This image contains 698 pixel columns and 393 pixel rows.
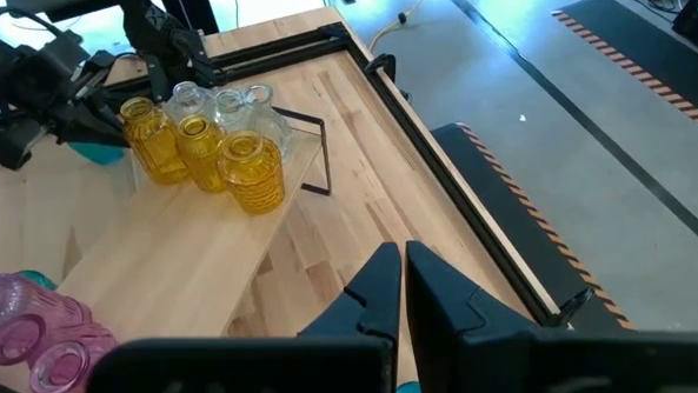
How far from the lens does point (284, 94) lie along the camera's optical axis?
814 mm

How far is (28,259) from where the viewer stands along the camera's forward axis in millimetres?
618

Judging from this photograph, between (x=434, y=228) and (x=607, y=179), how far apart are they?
4.921ft

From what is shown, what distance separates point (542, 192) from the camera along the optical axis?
167.1 cm

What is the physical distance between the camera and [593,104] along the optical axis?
1.961 m

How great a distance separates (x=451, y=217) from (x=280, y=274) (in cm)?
29.4

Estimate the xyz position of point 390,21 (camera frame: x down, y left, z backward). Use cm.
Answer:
(-111.1, -26.3, -240.3)

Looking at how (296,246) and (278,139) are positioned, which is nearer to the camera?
(278,139)

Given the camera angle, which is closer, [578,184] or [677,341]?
[677,341]

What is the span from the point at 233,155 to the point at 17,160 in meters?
0.220

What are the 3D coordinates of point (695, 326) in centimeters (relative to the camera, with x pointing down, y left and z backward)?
(47.3, -125.5, -132.8)

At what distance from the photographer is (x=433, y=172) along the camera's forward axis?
68.9cm

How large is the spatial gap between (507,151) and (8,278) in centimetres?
183.1

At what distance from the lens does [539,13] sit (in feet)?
7.943

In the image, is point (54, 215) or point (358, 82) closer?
point (54, 215)

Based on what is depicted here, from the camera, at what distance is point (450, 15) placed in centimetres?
243.2

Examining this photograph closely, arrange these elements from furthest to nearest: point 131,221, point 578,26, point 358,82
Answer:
point 578,26 > point 358,82 > point 131,221

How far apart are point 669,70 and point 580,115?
726 millimetres

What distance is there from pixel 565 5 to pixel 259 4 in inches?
79.73

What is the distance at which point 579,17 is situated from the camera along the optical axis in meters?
2.392

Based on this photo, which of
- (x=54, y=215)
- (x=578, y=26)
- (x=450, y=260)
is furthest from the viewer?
(x=578, y=26)

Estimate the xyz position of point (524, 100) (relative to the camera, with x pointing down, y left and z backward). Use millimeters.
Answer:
(-511, -935, -1989)

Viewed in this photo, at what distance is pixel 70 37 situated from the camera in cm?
41.9
